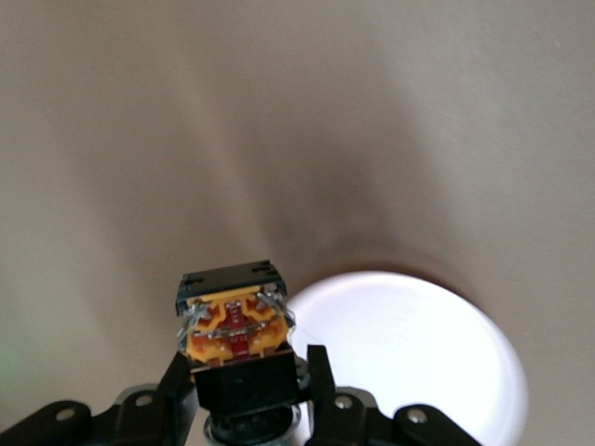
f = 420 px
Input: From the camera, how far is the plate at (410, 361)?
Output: approximately 31.7 centimetres
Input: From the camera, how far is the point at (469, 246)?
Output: approximately 29.0 centimetres
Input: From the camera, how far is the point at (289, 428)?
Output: approximately 13.7 centimetres
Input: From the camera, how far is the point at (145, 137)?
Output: approximately 32.8 centimetres
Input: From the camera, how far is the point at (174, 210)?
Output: approximately 33.8 centimetres
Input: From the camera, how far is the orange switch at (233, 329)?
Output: approximately 13.3 centimetres
